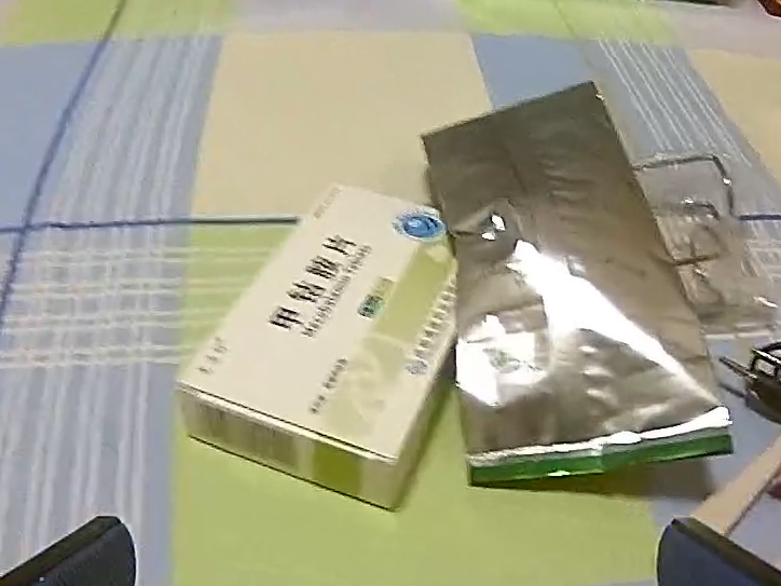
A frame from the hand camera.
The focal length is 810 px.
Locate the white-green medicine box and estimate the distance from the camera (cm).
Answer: <325, 342>, 26 cm
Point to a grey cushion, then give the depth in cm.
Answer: no grey cushion visible
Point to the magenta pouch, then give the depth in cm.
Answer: not in this picture
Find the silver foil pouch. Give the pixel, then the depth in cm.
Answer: <558, 290>, 26 cm
